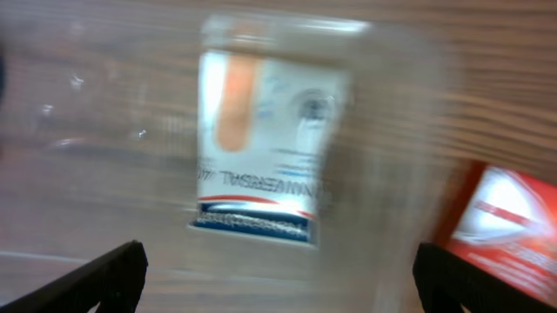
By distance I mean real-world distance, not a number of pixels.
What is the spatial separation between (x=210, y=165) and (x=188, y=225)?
3.19 inches

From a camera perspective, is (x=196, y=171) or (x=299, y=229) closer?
(x=299, y=229)

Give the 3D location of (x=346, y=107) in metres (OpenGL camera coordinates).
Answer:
(0.050, 0.034, -0.200)

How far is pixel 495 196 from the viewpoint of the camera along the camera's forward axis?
17.6 centimetres

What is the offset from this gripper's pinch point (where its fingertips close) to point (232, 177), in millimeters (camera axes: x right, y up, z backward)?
(-26, 22, -70)

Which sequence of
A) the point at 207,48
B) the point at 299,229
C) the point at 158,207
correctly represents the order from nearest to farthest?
the point at 299,229, the point at 207,48, the point at 158,207

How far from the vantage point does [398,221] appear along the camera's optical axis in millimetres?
217

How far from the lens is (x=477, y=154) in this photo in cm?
20.4

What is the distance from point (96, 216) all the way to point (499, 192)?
0.289 meters

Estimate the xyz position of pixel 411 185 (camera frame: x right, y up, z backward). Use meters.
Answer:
(0.101, -0.023, -0.210)

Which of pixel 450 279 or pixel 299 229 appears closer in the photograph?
pixel 450 279

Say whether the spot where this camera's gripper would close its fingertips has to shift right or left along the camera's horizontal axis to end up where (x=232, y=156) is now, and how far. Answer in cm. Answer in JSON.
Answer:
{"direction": "left", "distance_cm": 2.5}

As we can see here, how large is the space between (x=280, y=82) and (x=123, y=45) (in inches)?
4.75

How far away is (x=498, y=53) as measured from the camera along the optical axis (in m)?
0.189

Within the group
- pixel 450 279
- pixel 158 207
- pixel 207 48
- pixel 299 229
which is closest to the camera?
pixel 450 279

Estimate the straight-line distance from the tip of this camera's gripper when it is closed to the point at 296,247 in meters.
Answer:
0.136

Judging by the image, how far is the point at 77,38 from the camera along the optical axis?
0.196m

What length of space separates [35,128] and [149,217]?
0.351 ft

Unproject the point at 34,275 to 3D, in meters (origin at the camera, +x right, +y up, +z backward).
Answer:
(-0.202, -0.101, -0.235)

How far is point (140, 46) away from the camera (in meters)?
0.196

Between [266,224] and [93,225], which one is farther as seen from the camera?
[93,225]

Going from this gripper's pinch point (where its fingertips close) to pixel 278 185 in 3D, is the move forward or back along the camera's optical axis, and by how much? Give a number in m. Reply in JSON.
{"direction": "forward", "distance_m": 0.070}

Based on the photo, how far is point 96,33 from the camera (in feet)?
0.640

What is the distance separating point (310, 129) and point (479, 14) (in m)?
0.142

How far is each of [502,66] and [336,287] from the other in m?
0.203

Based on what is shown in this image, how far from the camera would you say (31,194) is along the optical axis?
22.1cm

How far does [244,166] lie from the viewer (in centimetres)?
16.4
